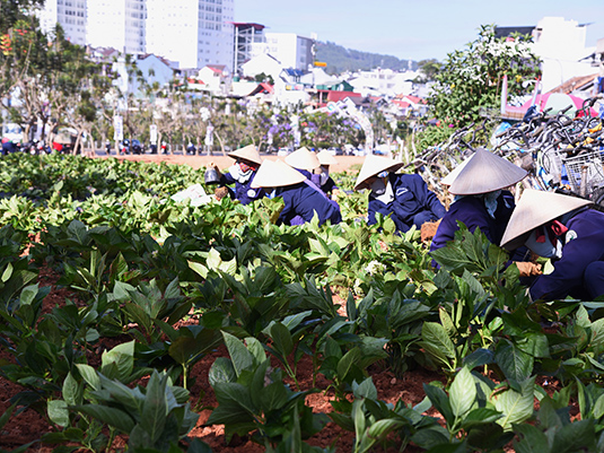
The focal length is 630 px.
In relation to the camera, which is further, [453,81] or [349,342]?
[453,81]

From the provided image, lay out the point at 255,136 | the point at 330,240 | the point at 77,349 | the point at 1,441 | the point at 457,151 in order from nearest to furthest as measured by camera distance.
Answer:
the point at 1,441 → the point at 77,349 → the point at 330,240 → the point at 457,151 → the point at 255,136

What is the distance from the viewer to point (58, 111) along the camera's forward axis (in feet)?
116

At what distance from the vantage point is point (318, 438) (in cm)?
210

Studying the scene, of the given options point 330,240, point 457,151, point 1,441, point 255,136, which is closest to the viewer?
point 1,441

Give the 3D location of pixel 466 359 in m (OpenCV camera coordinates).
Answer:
(0.57, 0.46, 2.18)

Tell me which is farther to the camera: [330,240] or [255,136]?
[255,136]

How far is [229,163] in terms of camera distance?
28871mm

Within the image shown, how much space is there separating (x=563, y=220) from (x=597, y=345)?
3.54ft

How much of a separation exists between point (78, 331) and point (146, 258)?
1269mm

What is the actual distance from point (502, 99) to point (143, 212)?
797 cm

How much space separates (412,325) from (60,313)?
4.65ft

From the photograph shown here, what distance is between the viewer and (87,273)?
10.2 ft

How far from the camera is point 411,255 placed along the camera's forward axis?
3.89 metres

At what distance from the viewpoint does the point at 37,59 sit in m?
31.7

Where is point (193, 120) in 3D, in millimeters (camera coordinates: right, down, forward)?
(-8973, -8793, 52477)

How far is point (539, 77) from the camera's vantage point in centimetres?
1538

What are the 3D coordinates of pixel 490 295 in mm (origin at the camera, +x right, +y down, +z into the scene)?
(887, 324, 2951)

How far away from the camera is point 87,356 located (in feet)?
9.26

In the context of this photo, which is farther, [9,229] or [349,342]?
[9,229]

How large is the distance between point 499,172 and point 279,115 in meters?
54.9

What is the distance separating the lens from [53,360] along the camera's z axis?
2180 millimetres

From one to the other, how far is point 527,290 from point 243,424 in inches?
84.9
